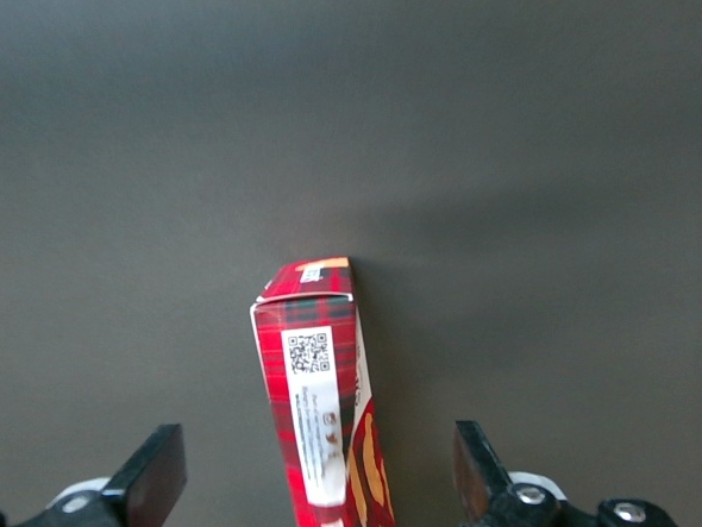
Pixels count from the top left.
what is distance of the counter seen at (538, 164) to the camera

27.9 cm.

what is distance of the box seen at (320, 414) to the camera

18.7 cm.

what is distance of the surface at (389, 161) to the camera

27.9 cm.

what is distance of the surface at (353, 277) to the camera

28.9 cm.

